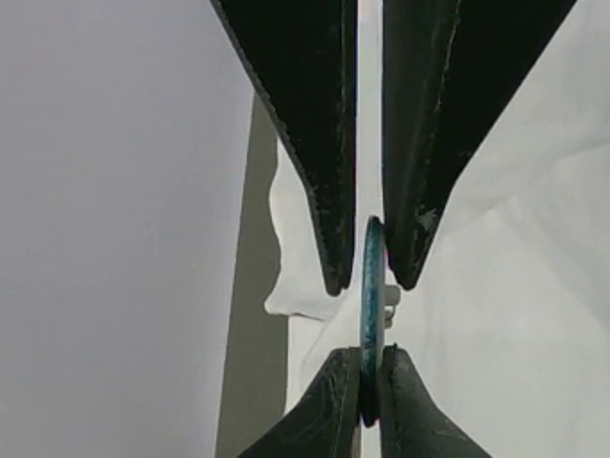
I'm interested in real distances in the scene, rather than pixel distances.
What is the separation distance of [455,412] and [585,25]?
0.219 metres

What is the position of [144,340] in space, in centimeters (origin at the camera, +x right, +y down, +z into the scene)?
(-15.5, 10.9, 68.9)

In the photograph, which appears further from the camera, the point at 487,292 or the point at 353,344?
the point at 353,344

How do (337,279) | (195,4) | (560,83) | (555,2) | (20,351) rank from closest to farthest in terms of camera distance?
(555,2)
(337,279)
(560,83)
(20,351)
(195,4)

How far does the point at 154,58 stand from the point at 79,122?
9.4 centimetres

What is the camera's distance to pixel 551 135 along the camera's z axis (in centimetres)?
35.0

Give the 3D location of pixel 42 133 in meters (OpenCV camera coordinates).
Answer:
(-0.228, -0.083, 0.637)

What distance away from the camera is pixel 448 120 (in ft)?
0.381

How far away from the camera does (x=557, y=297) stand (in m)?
0.336

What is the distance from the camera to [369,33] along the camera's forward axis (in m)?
0.515

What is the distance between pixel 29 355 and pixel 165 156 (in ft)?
0.721

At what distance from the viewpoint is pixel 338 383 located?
4.67 inches

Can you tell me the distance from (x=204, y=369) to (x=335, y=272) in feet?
1.989

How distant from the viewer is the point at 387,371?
0.411ft

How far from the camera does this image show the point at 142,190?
2.232 feet

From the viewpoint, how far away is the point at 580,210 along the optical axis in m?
0.307

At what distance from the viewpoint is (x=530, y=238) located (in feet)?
1.155

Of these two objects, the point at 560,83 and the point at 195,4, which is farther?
the point at 195,4

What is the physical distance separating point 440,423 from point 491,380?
289 mm

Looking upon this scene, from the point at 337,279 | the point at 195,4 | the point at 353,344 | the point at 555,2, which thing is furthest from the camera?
the point at 195,4

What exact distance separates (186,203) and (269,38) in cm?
60.7

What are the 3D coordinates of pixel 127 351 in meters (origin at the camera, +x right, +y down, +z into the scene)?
(-0.169, 0.118, 0.682)
